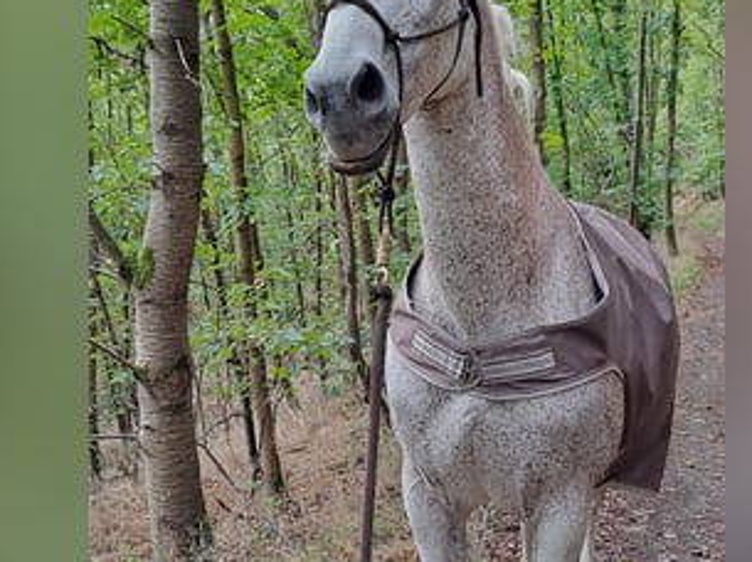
Is the brown saddle cover seen at (575, 346)'s width bigger than 3 feet? Answer yes or no.
no
